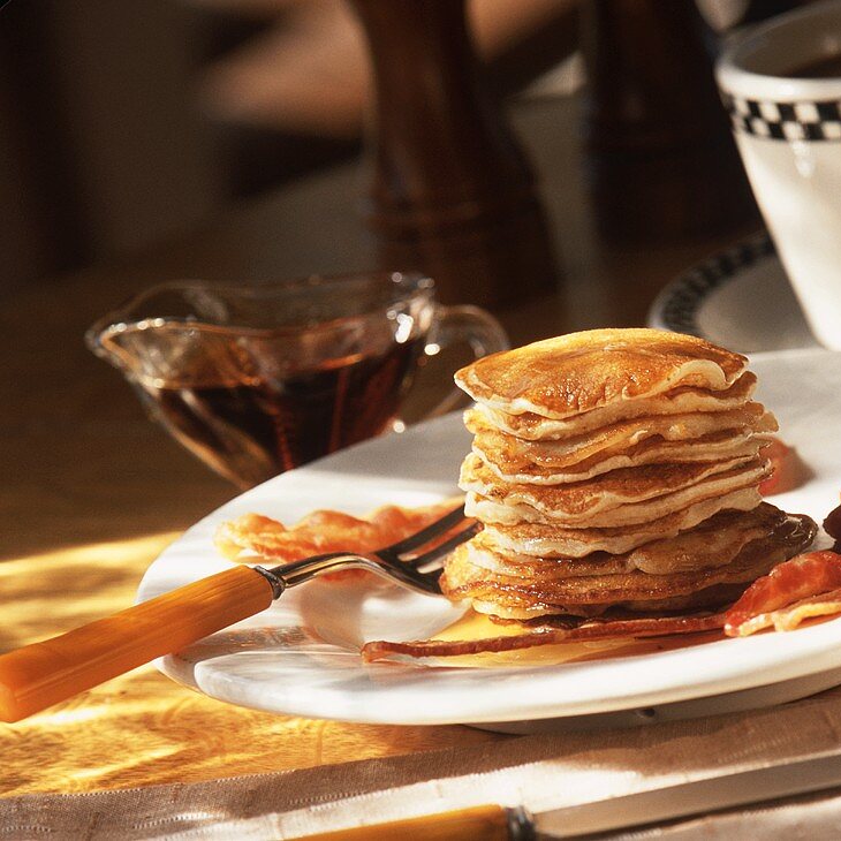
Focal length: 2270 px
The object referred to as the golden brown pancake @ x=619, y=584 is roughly 8.7 cm long.
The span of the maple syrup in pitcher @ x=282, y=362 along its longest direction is 12.9 cm.
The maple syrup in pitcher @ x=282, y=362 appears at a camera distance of 70.1 cm.
